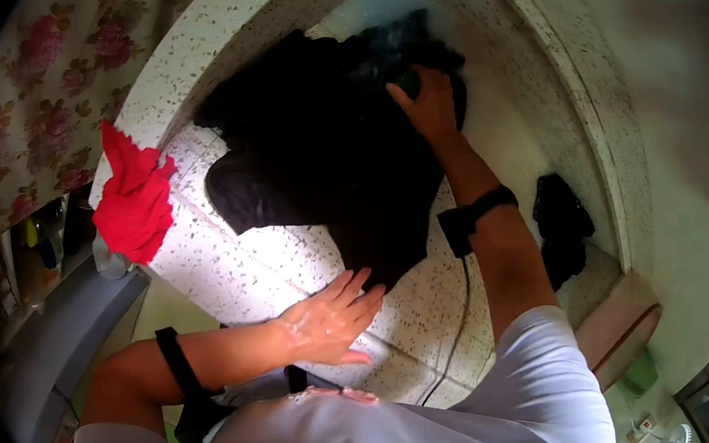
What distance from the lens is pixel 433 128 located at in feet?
1.104

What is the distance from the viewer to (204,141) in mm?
288

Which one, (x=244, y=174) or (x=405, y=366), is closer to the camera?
(x=244, y=174)

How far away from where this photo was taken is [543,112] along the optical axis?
0.362 meters

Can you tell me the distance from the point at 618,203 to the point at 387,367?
1.594ft

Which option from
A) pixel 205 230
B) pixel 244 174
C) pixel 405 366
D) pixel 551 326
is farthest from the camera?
pixel 405 366

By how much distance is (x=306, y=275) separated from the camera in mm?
333

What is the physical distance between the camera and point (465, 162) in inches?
12.64

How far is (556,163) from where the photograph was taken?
44.7 centimetres

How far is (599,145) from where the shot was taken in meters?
0.265

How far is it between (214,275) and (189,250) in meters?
0.042

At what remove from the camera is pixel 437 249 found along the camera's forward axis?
421 mm

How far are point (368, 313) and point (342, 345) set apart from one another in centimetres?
5.7

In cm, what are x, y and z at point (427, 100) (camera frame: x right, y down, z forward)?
(9.8, -16.6, 33.7)

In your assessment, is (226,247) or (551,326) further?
(226,247)

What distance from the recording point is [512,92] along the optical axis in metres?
0.392

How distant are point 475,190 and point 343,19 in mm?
334

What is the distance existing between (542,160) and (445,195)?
266 millimetres

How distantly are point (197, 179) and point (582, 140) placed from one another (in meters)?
0.563

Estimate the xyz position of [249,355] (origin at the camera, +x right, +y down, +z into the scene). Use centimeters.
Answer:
(-11.3, 14.2, 25.0)

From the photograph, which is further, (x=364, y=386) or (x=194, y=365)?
(x=364, y=386)

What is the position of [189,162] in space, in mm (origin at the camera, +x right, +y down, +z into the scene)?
(-199, -72, 278)

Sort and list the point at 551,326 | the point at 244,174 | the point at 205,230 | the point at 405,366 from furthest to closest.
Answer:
the point at 405,366, the point at 244,174, the point at 205,230, the point at 551,326
